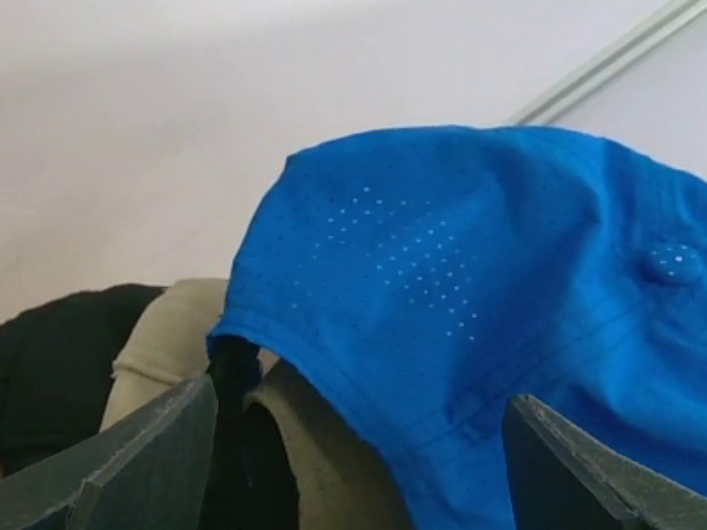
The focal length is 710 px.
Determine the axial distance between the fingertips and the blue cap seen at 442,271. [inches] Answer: 1.8 in
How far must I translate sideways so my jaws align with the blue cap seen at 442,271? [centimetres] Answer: right: 2.1 cm
